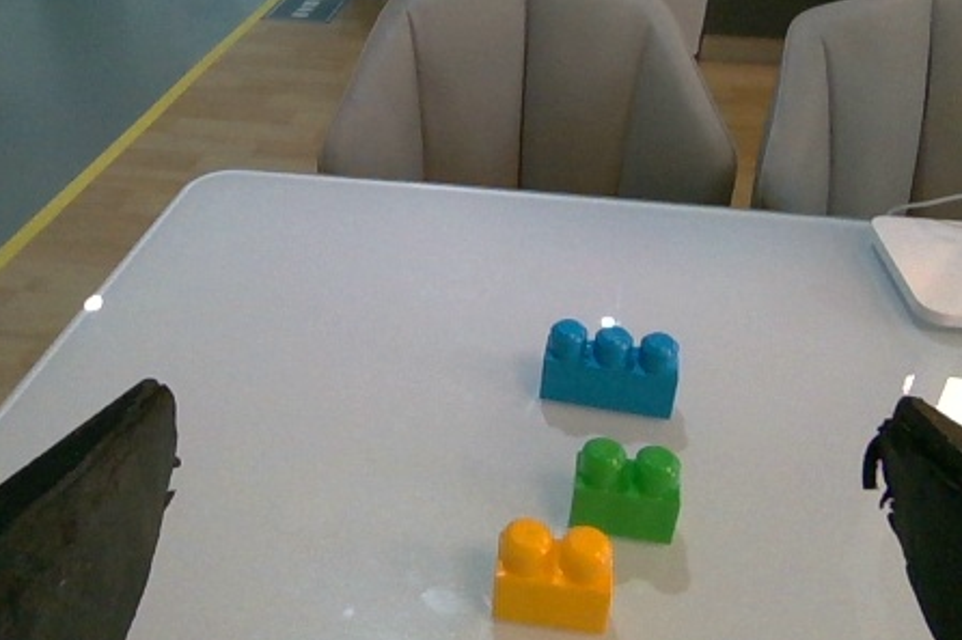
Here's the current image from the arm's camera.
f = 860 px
the yellow block width across (centimeters): 6.1
the yellow block camera distance (centimeters): 45.1
